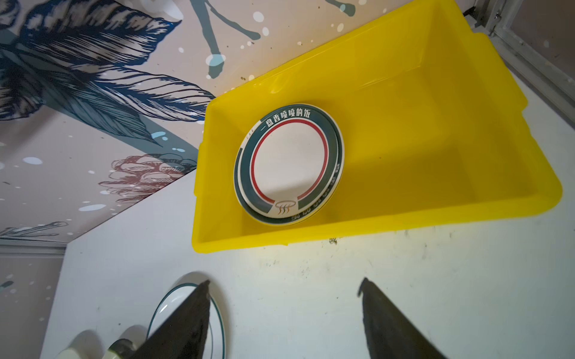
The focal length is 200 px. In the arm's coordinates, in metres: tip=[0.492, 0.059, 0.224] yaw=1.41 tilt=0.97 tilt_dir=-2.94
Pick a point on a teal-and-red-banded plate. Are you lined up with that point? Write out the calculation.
Teal-and-red-banded plate: at (288, 168)
Going straight down, the gripper lands at: (358, 278)
Error right in the image ~ -0.085 m
Error up in the image ~ 0.156 m
Image right, in the arm's axes = (cos(yaw), sin(yaw)) = (cos(1.41), sin(1.41)) = (0.160, 0.987)
Image up, in the arm's axes = (-sin(yaw), cos(yaw)) = (-0.987, 0.160)
Move = error right * image right + error up * image up = -0.085 * (0.160, 0.987) + 0.156 * (-0.987, 0.160) = (-0.168, -0.059) m
Target = tip + move = (0.492, 0.059) + (-0.168, -0.059) = (0.324, 0.000) m
Distance to move = sqrt((-0.168)**2 + (-0.059)**2) = 0.178 m
Lined up (within 0.02 m)? 0.178 >= 0.02, so no
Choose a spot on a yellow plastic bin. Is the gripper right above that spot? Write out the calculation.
Yellow plastic bin: at (412, 83)
Going straight down, the gripper lands at: (358, 278)
Error right in the image ~ 0.118 m
Error up in the image ~ 0.251 m
Image right, in the arm's axes = (cos(yaw), sin(yaw)) = (cos(1.41), sin(1.41)) = (0.160, 0.987)
Image up, in the arm's axes = (-sin(yaw), cos(yaw)) = (-0.987, 0.160)
Move = error right * image right + error up * image up = 0.118 * (0.160, 0.987) + 0.251 * (-0.987, 0.160) = (-0.229, 0.157) m
Target = tip + move = (0.492, 0.059) + (-0.229, 0.157) = (0.263, 0.216) m
Distance to move = sqrt((-0.229)**2 + 0.157**2) = 0.278 m
Lined up (within 0.02 m)? 0.278 >= 0.02, so no
